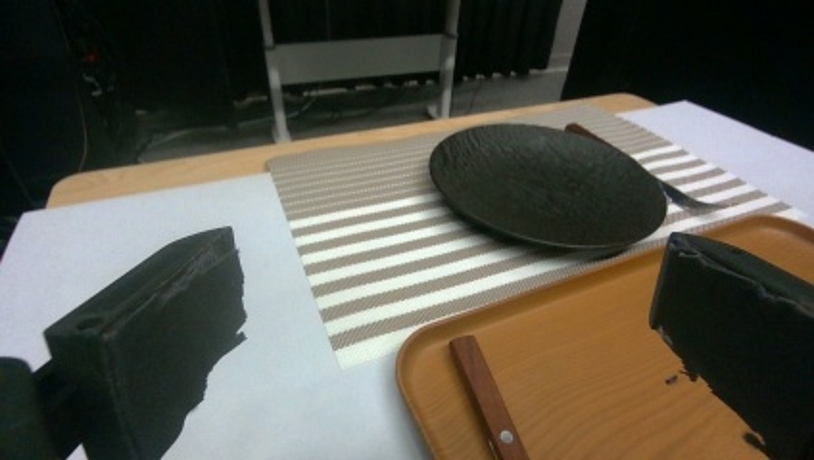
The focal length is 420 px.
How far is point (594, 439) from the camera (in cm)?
21.0
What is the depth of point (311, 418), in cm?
21.6
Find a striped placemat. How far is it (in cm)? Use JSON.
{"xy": [402, 265], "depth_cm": 31.0}
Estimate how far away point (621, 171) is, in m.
0.404
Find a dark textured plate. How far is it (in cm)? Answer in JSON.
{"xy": [538, 183], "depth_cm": 39.5}
